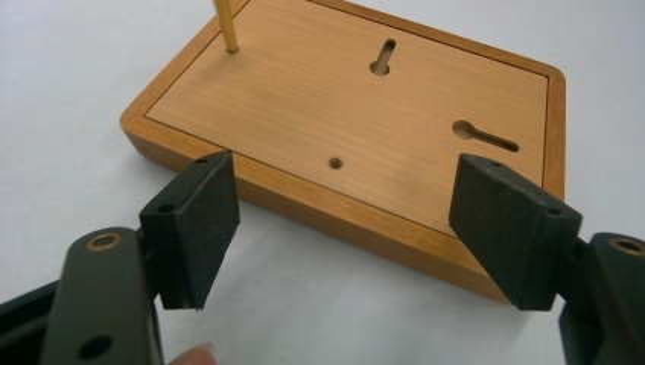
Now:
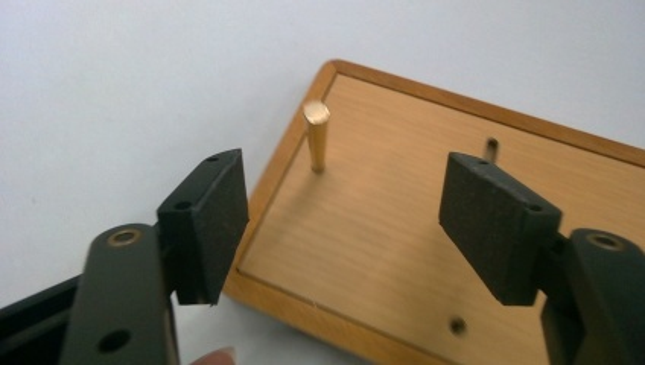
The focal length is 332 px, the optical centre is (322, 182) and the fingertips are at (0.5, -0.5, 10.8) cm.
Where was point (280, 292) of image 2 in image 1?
[179, 132]
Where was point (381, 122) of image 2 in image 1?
[295, 22]
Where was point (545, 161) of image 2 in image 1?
[434, 58]
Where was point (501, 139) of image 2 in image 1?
[398, 40]
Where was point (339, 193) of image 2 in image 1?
[252, 69]
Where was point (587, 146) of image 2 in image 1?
[471, 49]
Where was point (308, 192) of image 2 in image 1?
[220, 66]
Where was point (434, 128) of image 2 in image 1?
[341, 29]
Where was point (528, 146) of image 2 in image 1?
[421, 47]
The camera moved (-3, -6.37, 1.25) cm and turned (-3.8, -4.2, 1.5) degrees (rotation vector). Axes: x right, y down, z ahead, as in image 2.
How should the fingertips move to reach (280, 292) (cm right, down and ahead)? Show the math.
Same point in image 1: (179, 132)
Lens distortion: small
With the camera's turn undone = (179, 132) rotated by (3.8, 4.2, -1.5) degrees = (204, 114)
Parallax in y = 114 - 292 = -178 px
Pixels from centre = 114 - 182 = -68 px
Depth = (focal length · move down - pixels from centre · move ahead) / parallax = (332 · (-6.37) - (-68) · 1.25) / (-178) = (-2114.84 - (-85)) / (-178) = -2029.84 / (-178) = 11.4 cm
Right of the camera = (x - centre x) · depth / focal length = (280 - 322) · 11.4 / 332 = -1.4 cm
Down from the camera = (y - centre y) · depth / focal length = (292 - 182) · 11.4 / 332 = 3.8 cm
Offset = (right, down, depth) - fingertips = (-1.4, 3.8, 11.4) - (0.5, -0.5, 10.8) = (-1.9, 4.3, 0.6) cm
Between the fingers? no
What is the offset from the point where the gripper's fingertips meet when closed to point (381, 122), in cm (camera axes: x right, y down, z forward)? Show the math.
Same point in image 1: (295, 22)
Lens distortion: small
With the camera's turn undone = (295, 22) rotated by (3.8, 4.2, -1.5) degrees = (314, -5)
Parallax in y = -5 - 122 = -127 px
Pixels from centre = -5 - 182 = -187 px
Depth = (focal length · move down - pixels from centre · move ahead) / parallax = (332 · (-6.37) - (-187) · 1.25) / (-127) = (-2114.84 - (-233.75)) / (-127) = -1881.09 / (-127) = 14.8 cm
Right of the camera = (x - centre x) · depth / focal length = (381 - 322) · 14.8 / 332 = 2.6 cm
Down from the camera = (y - centre y) · depth / focal length = (122 - 182) · 14.8 / 332 = -2.7 cm
Offset = (right, down, depth) - fingertips = (2.6, -2.7, 14.8) - (0.5, -0.5, 10.8) = (2.1, -2.2, 4.0) cm
Between the fingers? no
